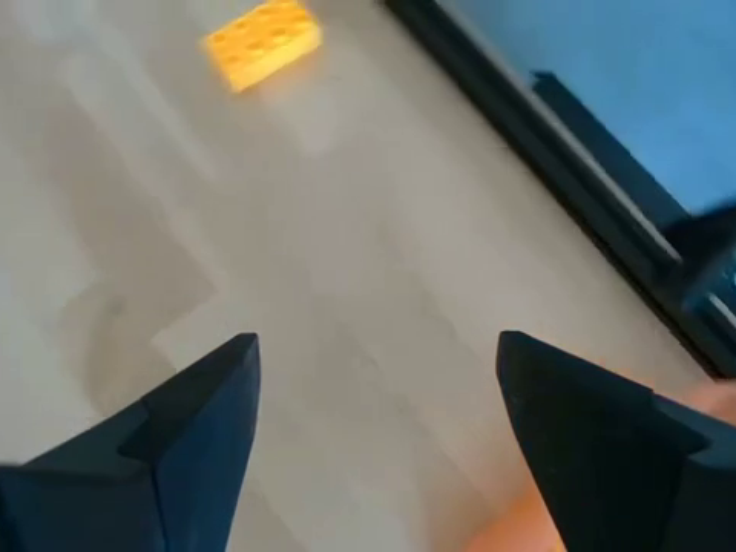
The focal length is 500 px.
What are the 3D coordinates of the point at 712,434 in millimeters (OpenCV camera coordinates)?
(43, 20, 65)

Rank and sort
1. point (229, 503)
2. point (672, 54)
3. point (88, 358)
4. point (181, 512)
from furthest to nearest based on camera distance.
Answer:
point (672, 54) > point (88, 358) > point (229, 503) > point (181, 512)

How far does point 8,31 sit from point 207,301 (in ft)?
0.737

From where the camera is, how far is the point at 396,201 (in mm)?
307

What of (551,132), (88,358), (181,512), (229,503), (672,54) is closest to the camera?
(181,512)

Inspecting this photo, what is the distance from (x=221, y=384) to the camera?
0.257 ft

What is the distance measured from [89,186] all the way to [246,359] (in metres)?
0.261

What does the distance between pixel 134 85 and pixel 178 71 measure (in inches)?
1.17

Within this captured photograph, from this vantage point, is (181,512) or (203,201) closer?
(181,512)

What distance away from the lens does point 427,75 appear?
32.1cm

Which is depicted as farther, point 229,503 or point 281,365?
point 281,365

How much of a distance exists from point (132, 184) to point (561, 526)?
0.292 metres

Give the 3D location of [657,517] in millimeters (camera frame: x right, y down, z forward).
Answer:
(36, 30, 64)

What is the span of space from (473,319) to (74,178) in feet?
0.848

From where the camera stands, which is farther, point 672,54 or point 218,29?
point 672,54

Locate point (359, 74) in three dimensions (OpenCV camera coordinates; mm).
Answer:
(-6, -129, 318)

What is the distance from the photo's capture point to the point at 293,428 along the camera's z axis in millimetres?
281

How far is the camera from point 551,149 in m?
0.301

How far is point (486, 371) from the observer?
0.971 feet

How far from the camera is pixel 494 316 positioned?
0.988 ft

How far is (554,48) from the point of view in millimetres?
1263

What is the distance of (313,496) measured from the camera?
10.90 inches

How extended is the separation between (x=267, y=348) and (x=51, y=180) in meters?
0.171
